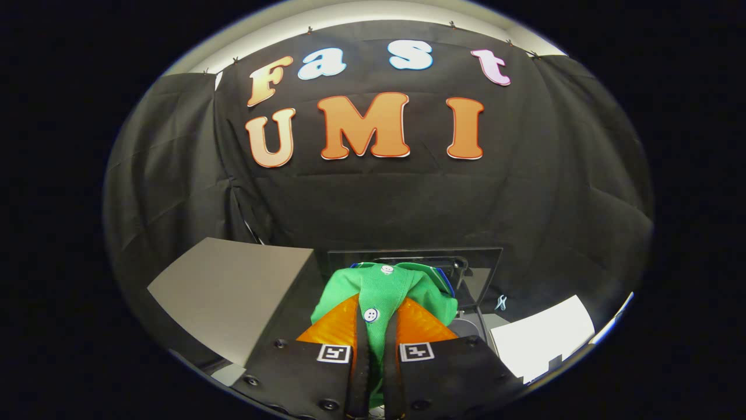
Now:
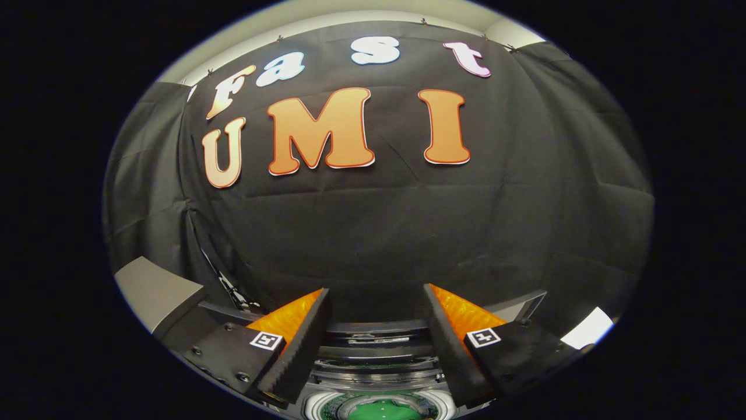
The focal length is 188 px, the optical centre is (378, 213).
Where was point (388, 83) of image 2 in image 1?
[423, 90]
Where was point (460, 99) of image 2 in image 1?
[481, 107]
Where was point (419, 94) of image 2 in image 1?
[447, 101]
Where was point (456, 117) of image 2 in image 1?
[475, 122]
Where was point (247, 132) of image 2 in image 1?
[297, 121]
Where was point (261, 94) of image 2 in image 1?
[306, 87]
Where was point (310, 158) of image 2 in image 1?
[358, 148]
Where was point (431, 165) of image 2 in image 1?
[451, 159]
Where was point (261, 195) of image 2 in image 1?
[313, 174]
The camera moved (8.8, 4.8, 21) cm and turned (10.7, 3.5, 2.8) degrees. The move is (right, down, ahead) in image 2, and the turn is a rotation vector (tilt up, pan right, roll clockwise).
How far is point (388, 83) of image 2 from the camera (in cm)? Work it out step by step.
Match in image 1: (423, 90)
Lens distortion: too large to triangulate
Estimated depth: about 53.2 cm
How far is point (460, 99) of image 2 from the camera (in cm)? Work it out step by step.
Match in image 1: (481, 107)
Lens distortion: too large to triangulate
Estimated depth: about 54.0 cm
